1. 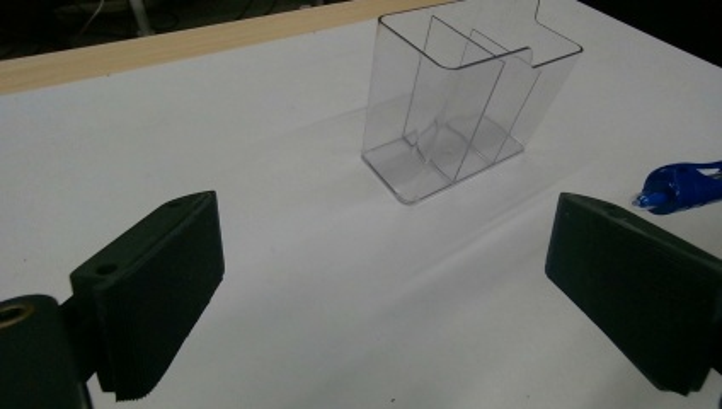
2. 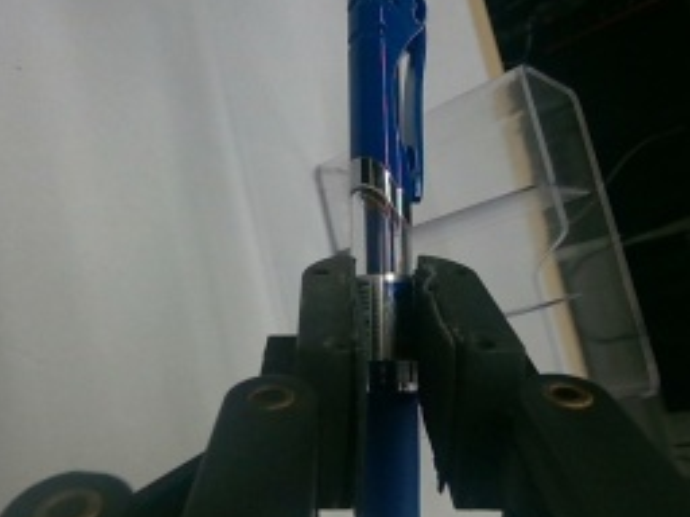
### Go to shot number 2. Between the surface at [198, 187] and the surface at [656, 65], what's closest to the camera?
surface at [198, 187]

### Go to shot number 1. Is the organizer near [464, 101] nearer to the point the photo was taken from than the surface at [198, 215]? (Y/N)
N.

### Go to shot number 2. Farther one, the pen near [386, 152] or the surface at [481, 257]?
surface at [481, 257]

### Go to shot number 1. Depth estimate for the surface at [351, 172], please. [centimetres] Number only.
26.6

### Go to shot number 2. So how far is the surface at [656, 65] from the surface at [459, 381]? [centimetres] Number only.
195.2

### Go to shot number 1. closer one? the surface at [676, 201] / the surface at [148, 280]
surface at [148, 280]

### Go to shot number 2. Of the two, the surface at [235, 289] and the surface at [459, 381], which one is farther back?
surface at [235, 289]

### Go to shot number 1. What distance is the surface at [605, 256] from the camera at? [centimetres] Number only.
8.0

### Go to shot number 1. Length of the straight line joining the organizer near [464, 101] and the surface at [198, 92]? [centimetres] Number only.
22.4

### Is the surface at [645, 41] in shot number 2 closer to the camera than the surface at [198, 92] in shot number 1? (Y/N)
N.

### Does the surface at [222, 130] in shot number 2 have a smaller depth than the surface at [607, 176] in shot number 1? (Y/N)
Y.

